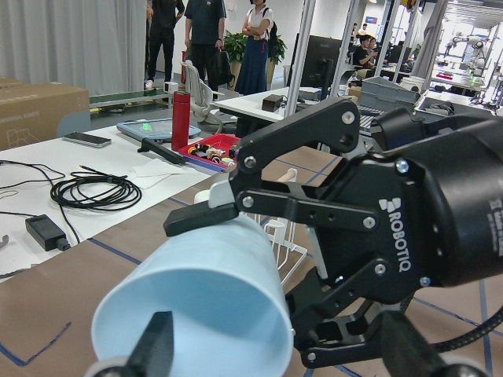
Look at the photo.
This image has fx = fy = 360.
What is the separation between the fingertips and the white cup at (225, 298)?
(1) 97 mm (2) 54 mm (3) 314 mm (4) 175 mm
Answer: (2)
